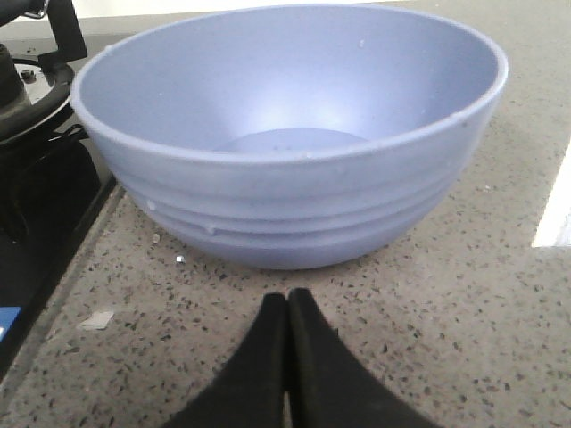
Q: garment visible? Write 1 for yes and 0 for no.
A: 0
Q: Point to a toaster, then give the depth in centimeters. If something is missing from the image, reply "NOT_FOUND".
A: NOT_FOUND
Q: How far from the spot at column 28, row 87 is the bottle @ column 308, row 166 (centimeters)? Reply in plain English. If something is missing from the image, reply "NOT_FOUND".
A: NOT_FOUND
Q: What is the distance between the camera and the speckled stone counter @ column 445, row 329 (centimeters)? Reply in plain English. If something is missing from the image, reply "NOT_FOUND".
A: About 15.0 cm.
Q: Say the depth of the pale blue bowl @ column 294, row 135. In centimeters, please. Reply in plain English. If something is missing from the image, reply "NOT_FOUND".
A: Roughly 23.8 cm.
